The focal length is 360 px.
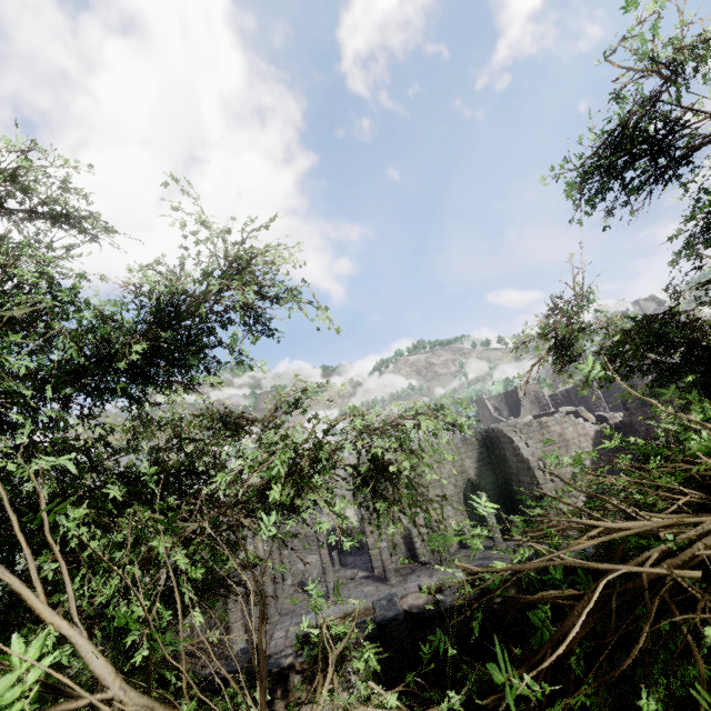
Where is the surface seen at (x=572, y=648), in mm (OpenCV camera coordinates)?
(636, 857, 1041)

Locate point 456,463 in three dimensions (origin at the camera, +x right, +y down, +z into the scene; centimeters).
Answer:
(730, 787, 2583)

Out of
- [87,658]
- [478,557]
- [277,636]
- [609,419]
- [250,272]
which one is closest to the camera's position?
[87,658]

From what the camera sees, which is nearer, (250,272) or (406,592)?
(250,272)

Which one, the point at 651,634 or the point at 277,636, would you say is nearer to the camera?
the point at 651,634

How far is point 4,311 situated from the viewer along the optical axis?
8.38ft

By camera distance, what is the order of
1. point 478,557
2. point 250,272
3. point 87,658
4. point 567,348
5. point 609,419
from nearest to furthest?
1. point 87,658
2. point 250,272
3. point 567,348
4. point 478,557
5. point 609,419

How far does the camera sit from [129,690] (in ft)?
3.55

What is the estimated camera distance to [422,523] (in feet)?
80.3

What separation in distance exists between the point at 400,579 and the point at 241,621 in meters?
10.5

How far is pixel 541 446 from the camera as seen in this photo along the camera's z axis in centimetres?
2645

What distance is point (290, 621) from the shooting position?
19.2 meters

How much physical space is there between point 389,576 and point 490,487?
31.4ft

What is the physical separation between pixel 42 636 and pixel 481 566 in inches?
284

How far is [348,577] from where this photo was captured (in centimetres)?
2353

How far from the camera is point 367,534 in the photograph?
23.8 meters

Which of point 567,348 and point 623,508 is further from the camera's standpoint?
point 567,348

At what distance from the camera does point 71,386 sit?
350cm

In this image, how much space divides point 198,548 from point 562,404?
41.6 metres

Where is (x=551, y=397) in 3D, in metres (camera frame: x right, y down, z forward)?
(21.25, 4.52, 38.53)

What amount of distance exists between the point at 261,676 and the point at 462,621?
19.8 feet

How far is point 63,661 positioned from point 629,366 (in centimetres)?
648

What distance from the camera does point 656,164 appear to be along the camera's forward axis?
11.5ft
